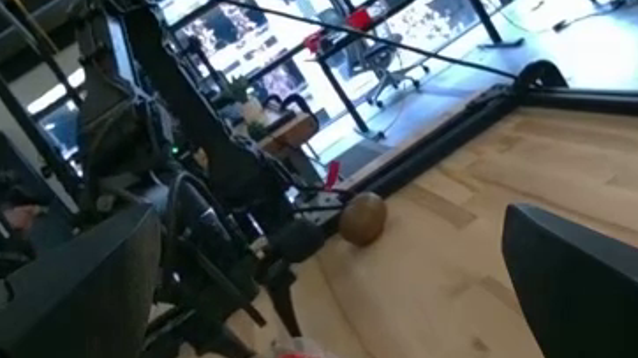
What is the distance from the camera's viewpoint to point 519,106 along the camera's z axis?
0.787 m

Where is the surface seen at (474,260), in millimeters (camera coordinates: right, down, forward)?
(138, 71, 524)

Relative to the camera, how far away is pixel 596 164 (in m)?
0.546

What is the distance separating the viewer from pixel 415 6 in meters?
4.123

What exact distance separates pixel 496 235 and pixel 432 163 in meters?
0.258

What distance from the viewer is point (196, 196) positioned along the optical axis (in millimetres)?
471

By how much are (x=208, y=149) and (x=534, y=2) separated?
4087 millimetres

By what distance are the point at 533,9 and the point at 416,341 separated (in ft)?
13.741

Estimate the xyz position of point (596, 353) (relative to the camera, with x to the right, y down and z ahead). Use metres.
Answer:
(0.039, 0.025, 0.085)

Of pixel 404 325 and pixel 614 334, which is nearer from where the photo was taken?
pixel 614 334

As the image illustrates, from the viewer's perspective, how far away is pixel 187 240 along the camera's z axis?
1.457 ft

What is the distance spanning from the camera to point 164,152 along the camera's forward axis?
0.459 meters

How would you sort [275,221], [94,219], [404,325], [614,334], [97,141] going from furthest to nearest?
[275,221], [404,325], [97,141], [94,219], [614,334]

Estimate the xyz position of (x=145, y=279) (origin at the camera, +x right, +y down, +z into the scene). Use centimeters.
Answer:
(-2.9, 1.7, 9.7)

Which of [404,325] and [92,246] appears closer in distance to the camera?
[92,246]

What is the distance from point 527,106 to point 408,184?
0.190 meters

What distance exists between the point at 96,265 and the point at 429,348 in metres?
0.410

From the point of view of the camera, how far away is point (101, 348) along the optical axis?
0.081 m

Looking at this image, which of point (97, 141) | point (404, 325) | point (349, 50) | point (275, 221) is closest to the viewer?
point (97, 141)

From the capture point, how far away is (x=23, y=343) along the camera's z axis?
0.061 meters

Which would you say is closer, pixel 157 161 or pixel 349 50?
pixel 157 161

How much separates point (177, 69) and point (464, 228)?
0.382 metres

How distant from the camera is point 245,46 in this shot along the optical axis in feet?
13.340
